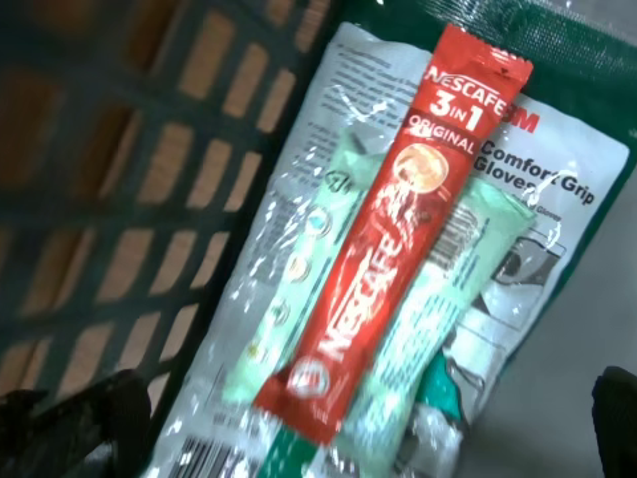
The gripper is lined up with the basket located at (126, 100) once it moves 0.06m to the left and 0.06m up.
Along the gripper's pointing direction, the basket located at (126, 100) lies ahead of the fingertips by 0.04m.
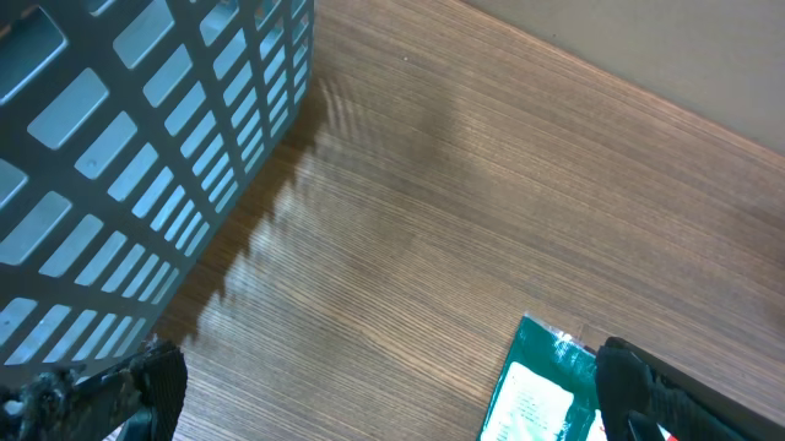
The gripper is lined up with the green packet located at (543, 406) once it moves 0.11m to the right and 0.19m down.
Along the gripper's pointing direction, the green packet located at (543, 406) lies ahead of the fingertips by 0.14m.
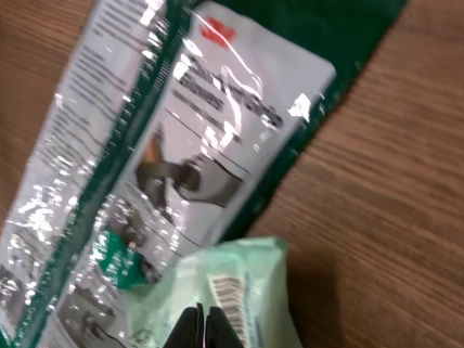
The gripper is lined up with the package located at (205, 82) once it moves 0.00m to the right and 0.05m up.
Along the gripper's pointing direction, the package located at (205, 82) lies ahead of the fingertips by 0.09m.
